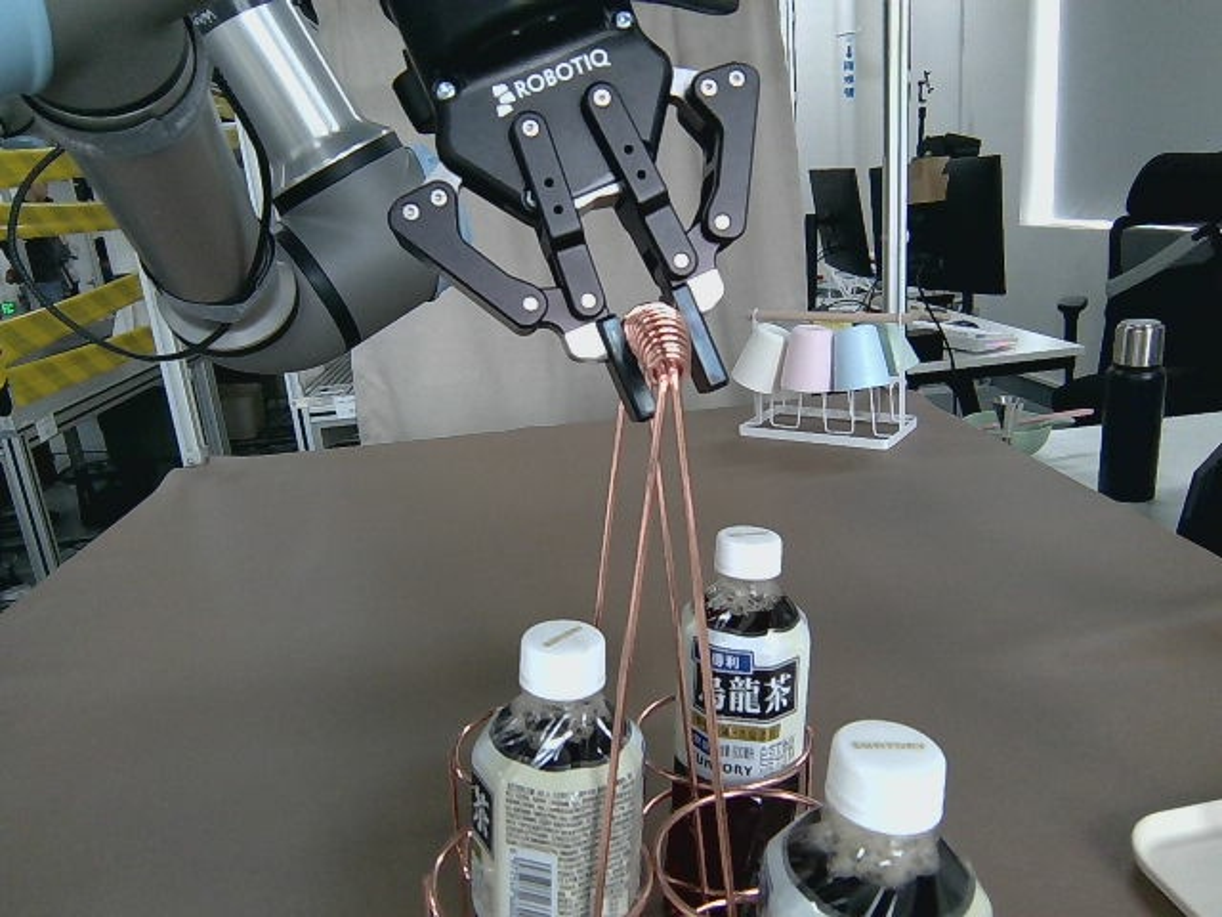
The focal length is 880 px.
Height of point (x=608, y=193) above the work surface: 371 millimeters
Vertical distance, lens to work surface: 373 millimeters
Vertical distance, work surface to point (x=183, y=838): 0 millimeters
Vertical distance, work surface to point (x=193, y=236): 367 millimeters
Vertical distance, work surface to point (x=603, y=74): 408 millimeters
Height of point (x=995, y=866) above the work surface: 0 millimeters
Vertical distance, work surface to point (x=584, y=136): 390 millimeters
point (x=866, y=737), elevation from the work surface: 211 millimeters
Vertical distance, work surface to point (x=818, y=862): 180 millimeters
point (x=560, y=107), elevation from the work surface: 399 millimeters
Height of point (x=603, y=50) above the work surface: 416 millimeters
